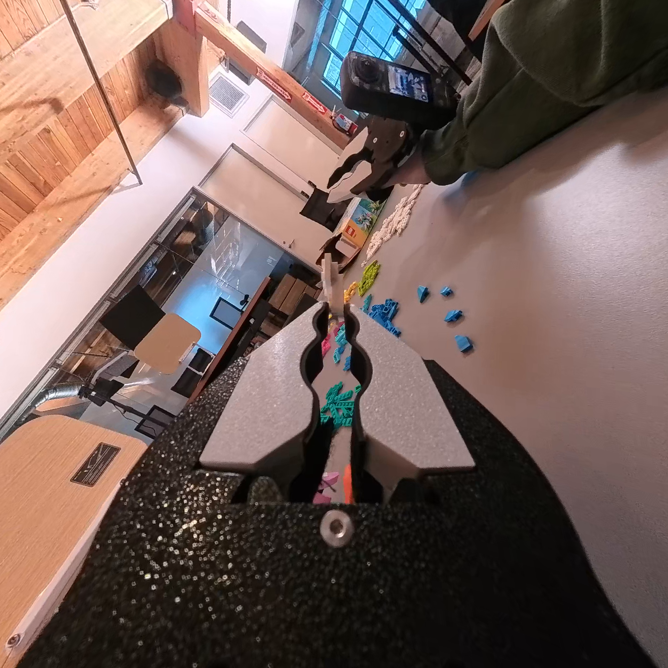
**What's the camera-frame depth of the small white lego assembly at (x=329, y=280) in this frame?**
14.8 centimetres.

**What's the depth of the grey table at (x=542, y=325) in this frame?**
15.0 centimetres.

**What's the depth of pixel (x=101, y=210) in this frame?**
346.0 centimetres.

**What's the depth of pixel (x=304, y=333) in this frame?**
10.9 centimetres.

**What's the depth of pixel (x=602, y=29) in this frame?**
17.3 centimetres.

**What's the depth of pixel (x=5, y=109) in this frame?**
219.0 centimetres.

